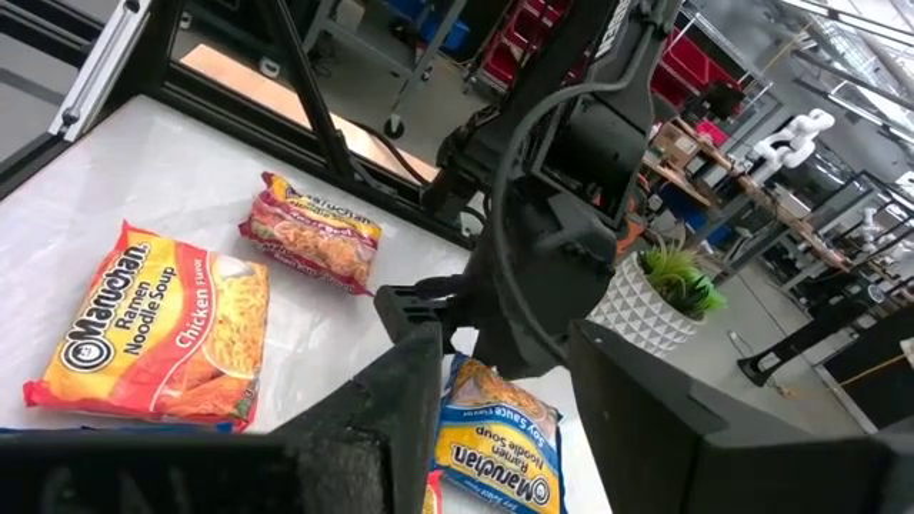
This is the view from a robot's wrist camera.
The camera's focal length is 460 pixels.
sideways alignment to the chicken packet at pixel <157, 359>: 0.19 metres left
Vertical TCP aim correction toward the blue-and-yellow Maruchan packet at pixel <496, 447> (wrist cam): down
gripper-frame vertical shift to the chicken packet at pixel <157, 359>: 0.10 metres down
